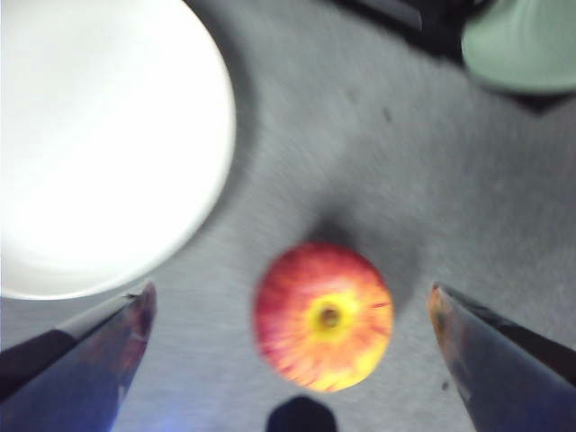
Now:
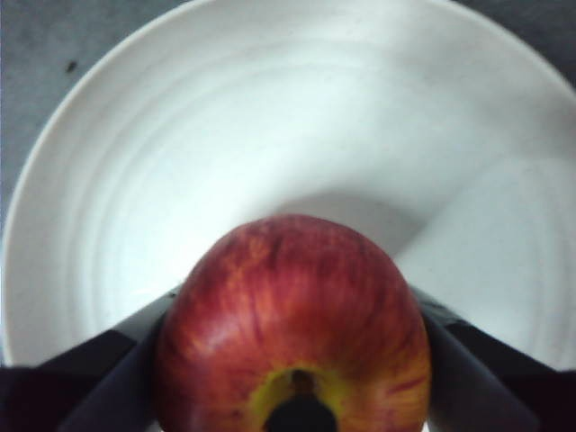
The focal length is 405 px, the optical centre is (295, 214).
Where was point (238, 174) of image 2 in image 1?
[15, 82]
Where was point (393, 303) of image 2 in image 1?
on the gripper
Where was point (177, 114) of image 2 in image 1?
out of view
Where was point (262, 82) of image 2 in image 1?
[19, 31]
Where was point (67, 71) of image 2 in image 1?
out of view
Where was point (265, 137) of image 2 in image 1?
[26, 58]
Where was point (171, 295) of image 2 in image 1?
on the gripper
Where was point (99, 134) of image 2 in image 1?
out of view
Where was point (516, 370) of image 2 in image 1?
on the gripper
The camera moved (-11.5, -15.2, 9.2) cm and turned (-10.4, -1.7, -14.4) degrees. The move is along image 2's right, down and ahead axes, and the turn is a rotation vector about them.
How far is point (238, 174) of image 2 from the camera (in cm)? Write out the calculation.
Match in image 1: (15, 82)
Lens distortion: small
Corrected for the turn = (15, 82) rotated by (10.4, 1.7, 14.4) degrees = (60, -73)
Shift in y = -73 - 174 = -247 px
Pixels from centre = -73 - 214 = -287 px
Depth = (focal length * move down - pixels from centre * move ahead) / shift = (405 * (-15.2) - (-287) * 9.2) / (-247) = (-6156 - (-2640.4)) / (-247) = -3515.6 / (-247) = 14.2 cm
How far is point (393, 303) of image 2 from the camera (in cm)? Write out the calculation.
Match in image 1: it moves with the camera, so can't triangulate
Depth ≈ 8.5 cm
